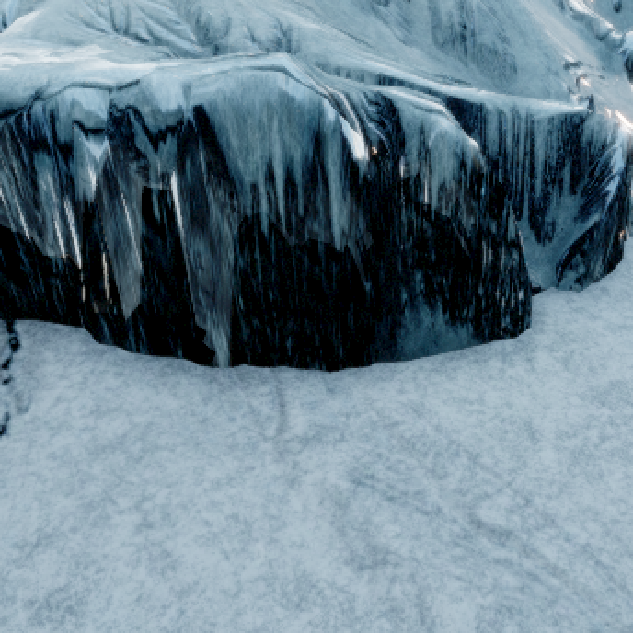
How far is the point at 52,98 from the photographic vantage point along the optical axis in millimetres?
2545

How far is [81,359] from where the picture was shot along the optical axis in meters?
2.97

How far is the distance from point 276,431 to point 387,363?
75 centimetres

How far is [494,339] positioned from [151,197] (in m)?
2.06

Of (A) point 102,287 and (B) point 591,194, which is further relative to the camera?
(B) point 591,194

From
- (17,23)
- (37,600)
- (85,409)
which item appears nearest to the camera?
(37,600)

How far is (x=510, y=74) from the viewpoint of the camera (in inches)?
207

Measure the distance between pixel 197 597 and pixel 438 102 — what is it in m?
2.49

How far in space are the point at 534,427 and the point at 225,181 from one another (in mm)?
1994

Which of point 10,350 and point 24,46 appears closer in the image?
point 10,350

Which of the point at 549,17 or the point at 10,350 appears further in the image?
the point at 549,17

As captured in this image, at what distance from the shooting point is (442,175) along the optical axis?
9.63ft

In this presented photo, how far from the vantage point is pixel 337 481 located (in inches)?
107

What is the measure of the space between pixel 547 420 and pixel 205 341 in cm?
184

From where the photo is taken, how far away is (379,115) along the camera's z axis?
2.78 metres

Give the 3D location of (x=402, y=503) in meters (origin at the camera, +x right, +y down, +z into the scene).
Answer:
(0.40, 0.85, 2.67)

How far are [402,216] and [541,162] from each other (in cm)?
152

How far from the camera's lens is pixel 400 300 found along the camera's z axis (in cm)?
312

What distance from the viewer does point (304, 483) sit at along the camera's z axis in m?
2.69

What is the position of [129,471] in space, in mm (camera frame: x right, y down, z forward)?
(-823, 690, 2643)

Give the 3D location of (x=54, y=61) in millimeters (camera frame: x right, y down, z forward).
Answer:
(-1203, -1176, 2766)

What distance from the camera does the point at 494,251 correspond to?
318 centimetres

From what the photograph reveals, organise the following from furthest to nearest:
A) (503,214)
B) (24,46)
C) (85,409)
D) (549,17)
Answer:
(549,17) → (24,46) → (503,214) → (85,409)
